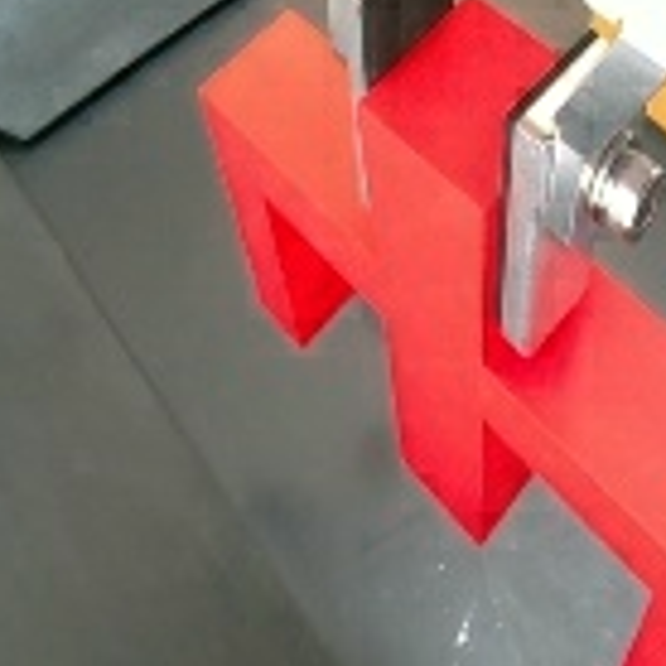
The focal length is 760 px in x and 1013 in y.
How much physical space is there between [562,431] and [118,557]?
0.894 ft

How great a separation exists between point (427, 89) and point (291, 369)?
341 mm

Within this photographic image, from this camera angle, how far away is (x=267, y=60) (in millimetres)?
195

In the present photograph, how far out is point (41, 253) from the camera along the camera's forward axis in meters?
0.511

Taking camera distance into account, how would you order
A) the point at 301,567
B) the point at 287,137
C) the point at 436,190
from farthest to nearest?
the point at 301,567 → the point at 287,137 → the point at 436,190

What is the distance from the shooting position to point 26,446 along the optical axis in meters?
0.381

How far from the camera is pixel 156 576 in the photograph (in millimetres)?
362

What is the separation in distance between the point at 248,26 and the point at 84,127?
0.453 feet

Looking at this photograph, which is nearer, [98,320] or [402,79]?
[402,79]

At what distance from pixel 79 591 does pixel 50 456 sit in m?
0.069

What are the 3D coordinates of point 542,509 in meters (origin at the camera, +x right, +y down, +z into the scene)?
(0.117, 0.074, 0.406)

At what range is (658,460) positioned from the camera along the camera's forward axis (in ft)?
0.431

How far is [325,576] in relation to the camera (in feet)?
1.337

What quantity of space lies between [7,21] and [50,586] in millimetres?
354

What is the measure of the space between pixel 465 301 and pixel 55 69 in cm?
51.1

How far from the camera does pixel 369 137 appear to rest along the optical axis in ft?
0.454

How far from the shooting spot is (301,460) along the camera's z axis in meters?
0.441

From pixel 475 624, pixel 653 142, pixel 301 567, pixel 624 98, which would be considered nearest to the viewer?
pixel 624 98

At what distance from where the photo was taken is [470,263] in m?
0.131

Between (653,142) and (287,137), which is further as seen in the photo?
(653,142)

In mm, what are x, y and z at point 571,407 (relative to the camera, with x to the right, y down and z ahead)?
(45, 11, 139)

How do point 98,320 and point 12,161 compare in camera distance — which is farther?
point 12,161

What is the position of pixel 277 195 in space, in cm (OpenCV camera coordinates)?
(-1.3, -2.5, 18.9)
